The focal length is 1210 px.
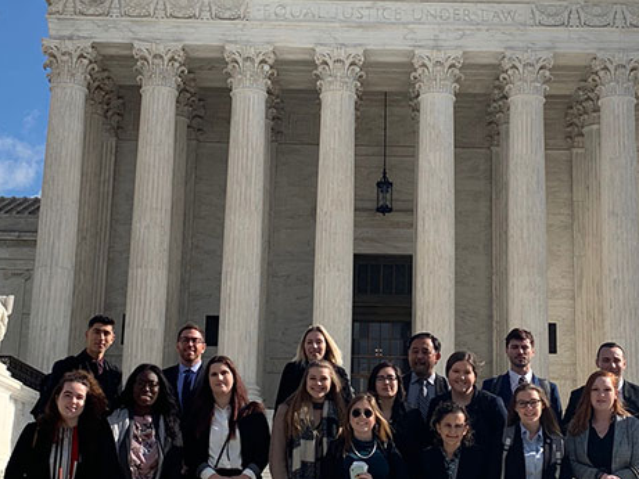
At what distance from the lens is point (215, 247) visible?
35.4m

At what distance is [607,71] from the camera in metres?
30.1

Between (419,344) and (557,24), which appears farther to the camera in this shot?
(557,24)

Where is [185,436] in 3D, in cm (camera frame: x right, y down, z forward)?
(-120, 176, 1086)

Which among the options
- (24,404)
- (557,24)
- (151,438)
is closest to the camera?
(151,438)

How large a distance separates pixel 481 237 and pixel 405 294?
283 centimetres

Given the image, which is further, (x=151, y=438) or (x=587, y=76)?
(x=587, y=76)

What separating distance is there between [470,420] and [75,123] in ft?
68.4

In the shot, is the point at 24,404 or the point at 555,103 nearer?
the point at 24,404

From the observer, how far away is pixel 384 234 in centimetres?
3594

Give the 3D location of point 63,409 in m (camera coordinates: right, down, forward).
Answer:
(-2.01, 1.33, 9.56)

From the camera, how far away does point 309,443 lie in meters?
10.6

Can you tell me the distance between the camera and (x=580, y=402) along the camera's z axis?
37.2ft

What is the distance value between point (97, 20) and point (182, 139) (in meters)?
4.44

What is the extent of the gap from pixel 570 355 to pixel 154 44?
14435mm

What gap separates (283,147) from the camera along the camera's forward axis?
36.5 m

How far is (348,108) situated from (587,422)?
65.8ft

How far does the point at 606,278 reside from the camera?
29.3m

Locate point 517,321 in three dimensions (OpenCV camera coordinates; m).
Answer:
(4.75, 1.97, 28.84)

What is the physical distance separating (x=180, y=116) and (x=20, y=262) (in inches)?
309

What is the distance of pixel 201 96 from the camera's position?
35.4 metres

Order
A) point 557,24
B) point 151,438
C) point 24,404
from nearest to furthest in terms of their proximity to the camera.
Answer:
point 151,438 → point 24,404 → point 557,24

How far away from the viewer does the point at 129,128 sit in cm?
3541
